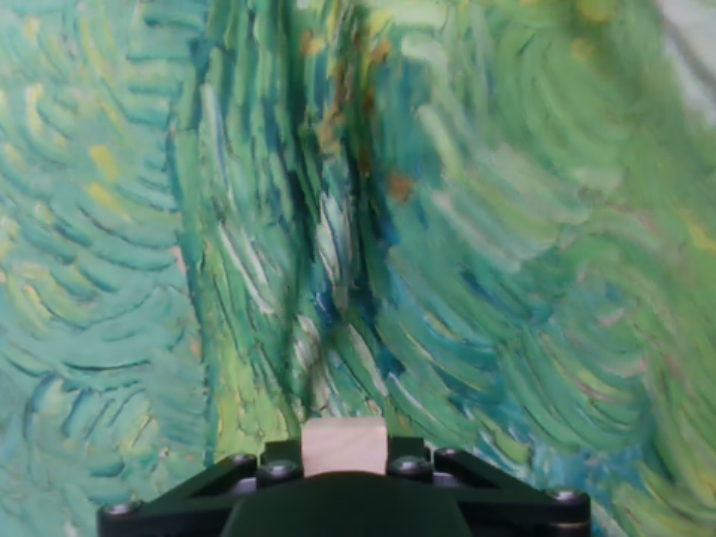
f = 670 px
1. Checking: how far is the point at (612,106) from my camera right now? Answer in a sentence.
The scene depth at the point at (612,106) is 295 millimetres.
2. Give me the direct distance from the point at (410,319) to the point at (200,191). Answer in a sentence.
Measured point to point, the point at (410,319) and the point at (200,191) are 101 millimetres apart.
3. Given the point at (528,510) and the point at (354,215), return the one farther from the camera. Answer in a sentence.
As for the point at (528,510) and the point at (354,215), the farther away is the point at (354,215).
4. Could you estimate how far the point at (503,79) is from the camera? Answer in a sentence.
The depth of the point at (503,79) is 292 millimetres.
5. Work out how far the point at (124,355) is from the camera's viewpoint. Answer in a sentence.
Relative to the camera, the point at (124,355) sits at a depth of 268 millimetres.
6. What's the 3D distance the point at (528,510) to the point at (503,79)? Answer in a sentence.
The point at (528,510) and the point at (503,79) are 210 millimetres apart.
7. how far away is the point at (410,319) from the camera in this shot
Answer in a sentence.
The point at (410,319) sits 279 millimetres from the camera.
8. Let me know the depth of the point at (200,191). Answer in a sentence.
Looking through the camera, the point at (200,191) is about 275 millimetres away.
